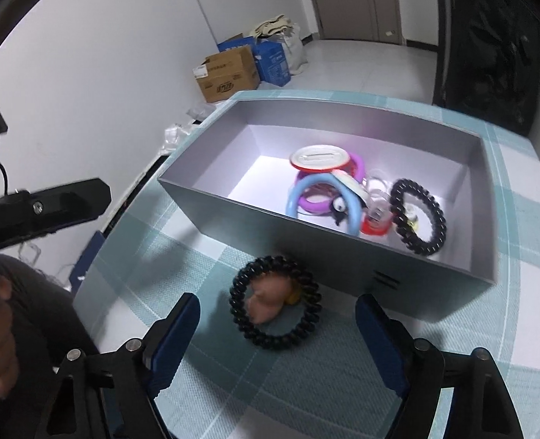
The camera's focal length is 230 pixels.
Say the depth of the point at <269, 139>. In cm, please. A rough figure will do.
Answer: 20
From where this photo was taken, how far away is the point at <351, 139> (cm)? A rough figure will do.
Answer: 15
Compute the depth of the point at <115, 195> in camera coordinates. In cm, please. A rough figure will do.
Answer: 87
